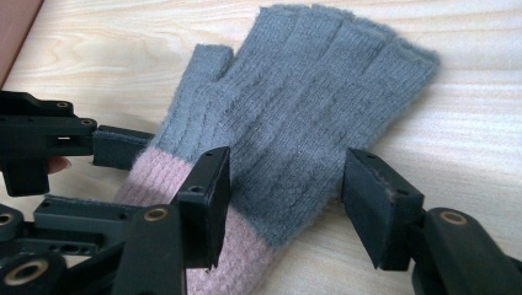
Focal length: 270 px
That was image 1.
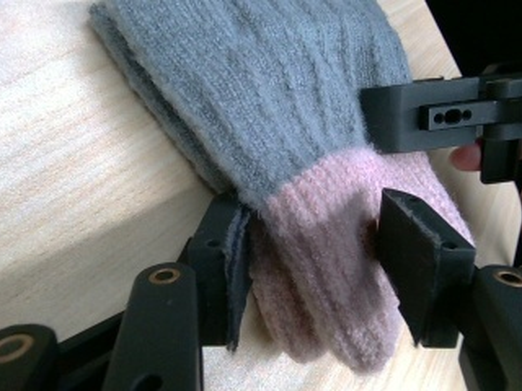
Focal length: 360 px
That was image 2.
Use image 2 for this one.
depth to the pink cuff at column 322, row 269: 8.3 centimetres
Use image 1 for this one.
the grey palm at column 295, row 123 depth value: 12.5 centimetres
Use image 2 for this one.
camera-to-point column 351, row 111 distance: 11.9 centimetres
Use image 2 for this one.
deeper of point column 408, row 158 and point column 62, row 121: point column 408, row 158
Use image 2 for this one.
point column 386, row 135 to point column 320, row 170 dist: 4.4 centimetres
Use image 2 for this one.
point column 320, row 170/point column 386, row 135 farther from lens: point column 386, row 135
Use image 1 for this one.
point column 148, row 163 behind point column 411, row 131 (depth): 2.1 centimetres
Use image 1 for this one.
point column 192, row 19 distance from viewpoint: 19.7 centimetres
